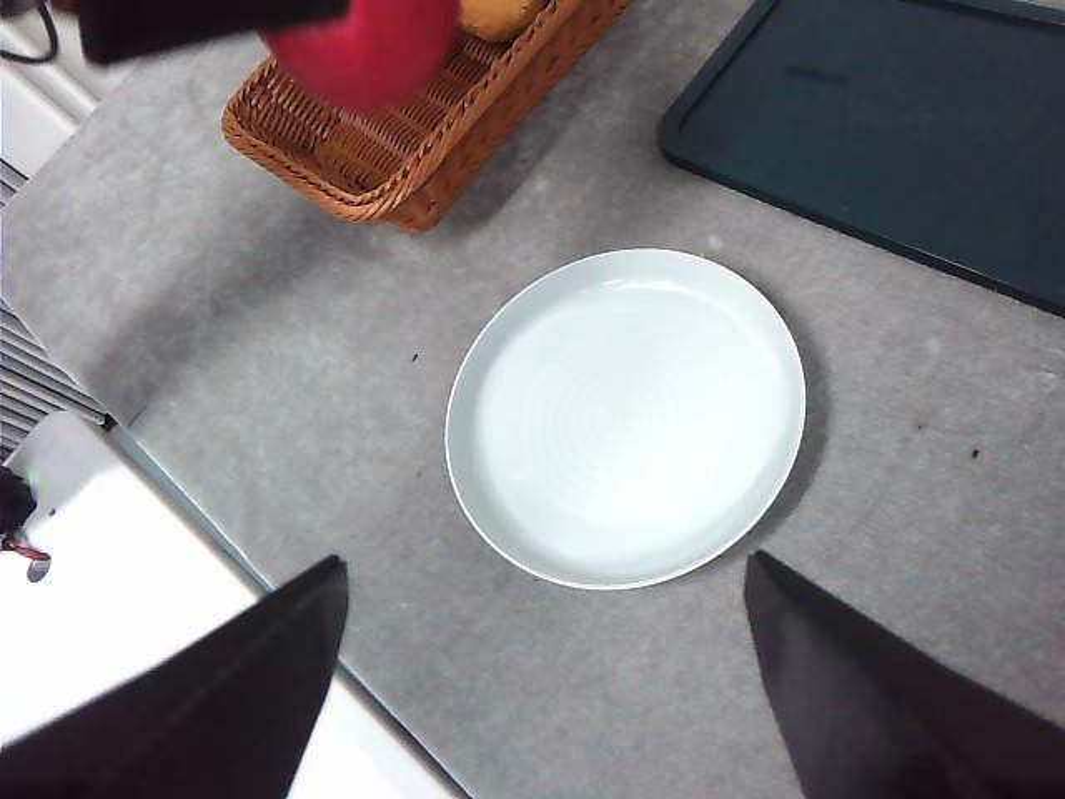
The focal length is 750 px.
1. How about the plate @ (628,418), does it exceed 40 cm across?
No.
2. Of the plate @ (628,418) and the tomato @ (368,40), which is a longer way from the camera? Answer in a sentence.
Between the plate @ (628,418) and the tomato @ (368,40), the one lying at greater depth is the plate.
